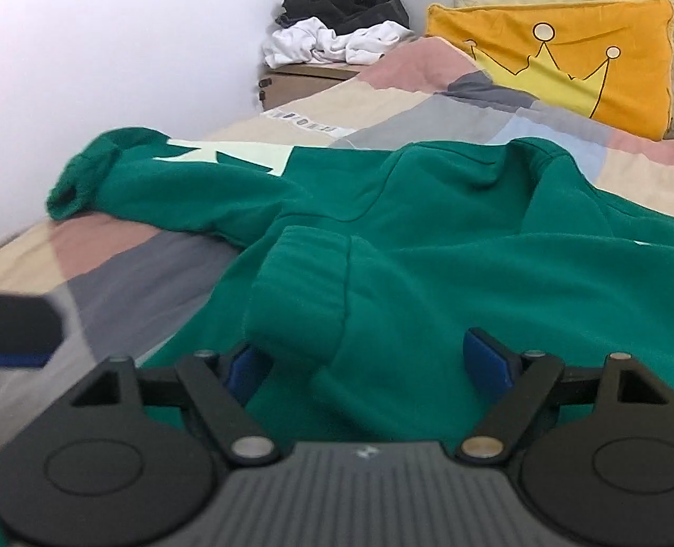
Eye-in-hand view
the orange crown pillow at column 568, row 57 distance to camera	586 mm
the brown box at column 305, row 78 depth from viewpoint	951 mm
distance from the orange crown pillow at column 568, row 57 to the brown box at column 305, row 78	665 mm
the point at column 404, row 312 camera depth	141 mm
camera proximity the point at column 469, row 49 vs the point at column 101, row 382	the point at column 101, row 382
